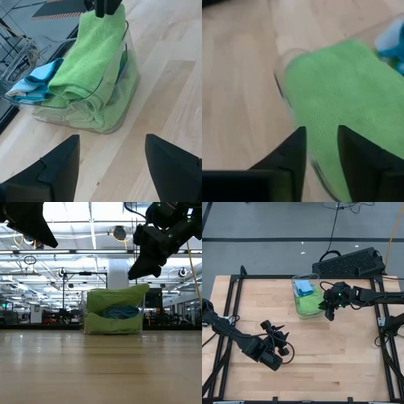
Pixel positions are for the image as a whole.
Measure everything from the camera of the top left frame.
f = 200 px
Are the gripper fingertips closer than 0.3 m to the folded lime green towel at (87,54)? Yes.
